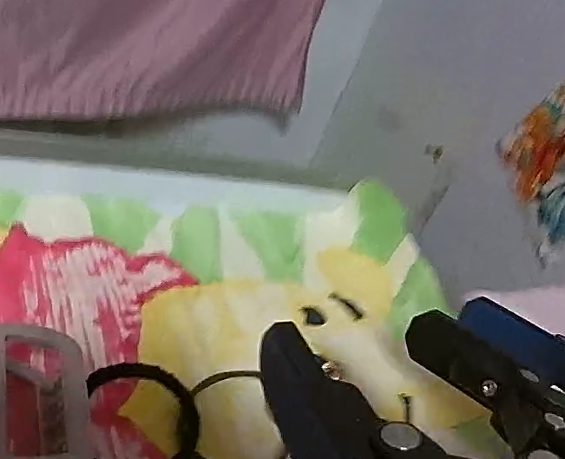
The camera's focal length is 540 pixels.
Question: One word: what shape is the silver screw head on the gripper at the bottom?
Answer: Round

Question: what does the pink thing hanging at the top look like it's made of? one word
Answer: Fabric

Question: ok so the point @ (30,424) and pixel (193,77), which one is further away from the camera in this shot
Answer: Pixel (193,77)

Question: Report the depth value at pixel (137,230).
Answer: 29.1 centimetres

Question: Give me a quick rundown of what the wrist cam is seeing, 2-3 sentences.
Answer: The view is tilted over a brightly patterned surface with green and white stripes, a red patch and a yellow cartoon-like figure. Black gripper fingers poke in from the bottom right, with a black loop and a greyish rounded frame at the lower left. Behind it are a plain grey wall, a pink cloth hanging at the top and something multicoloured at the right edge.

